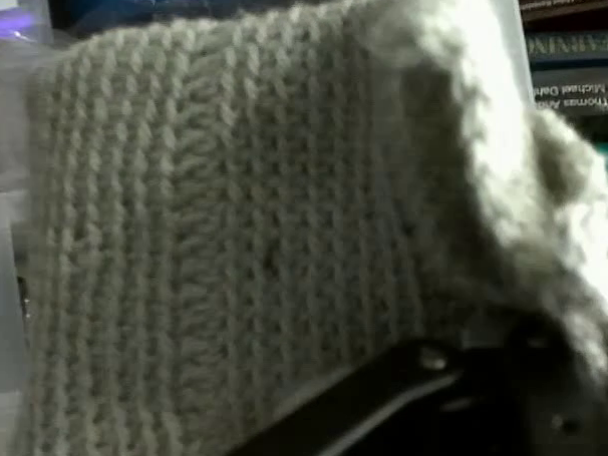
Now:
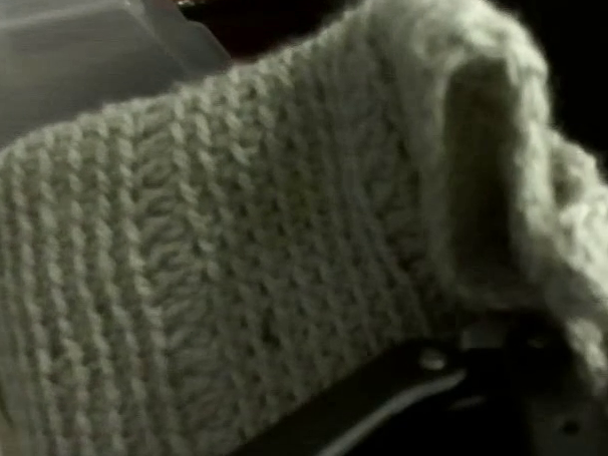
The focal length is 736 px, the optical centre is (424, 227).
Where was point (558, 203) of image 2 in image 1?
moved
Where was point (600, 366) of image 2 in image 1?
on the gripper
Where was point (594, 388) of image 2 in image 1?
on the gripper
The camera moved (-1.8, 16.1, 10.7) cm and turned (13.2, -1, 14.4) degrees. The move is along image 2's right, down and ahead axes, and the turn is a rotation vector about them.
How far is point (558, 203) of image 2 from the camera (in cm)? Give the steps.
Match in image 1: it moved, so can't triangulate
Depth by eye ≈ 12.7 cm
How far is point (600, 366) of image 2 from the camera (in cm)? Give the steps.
Match in image 1: it moves with the camera, so can't triangulate
Depth by eye ≈ 12.3 cm
